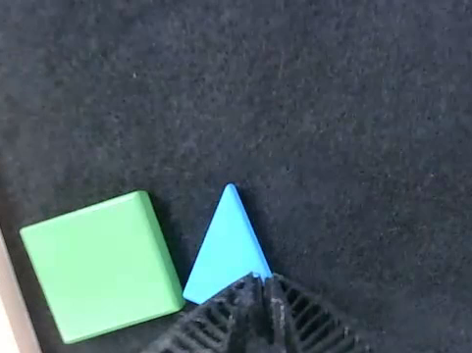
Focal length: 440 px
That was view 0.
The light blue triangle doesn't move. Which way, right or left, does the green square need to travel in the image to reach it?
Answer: right
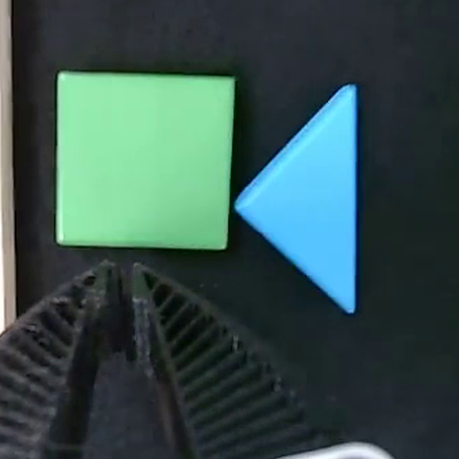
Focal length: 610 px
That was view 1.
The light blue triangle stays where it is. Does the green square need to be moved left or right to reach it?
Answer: right
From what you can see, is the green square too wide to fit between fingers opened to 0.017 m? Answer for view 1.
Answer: Yes
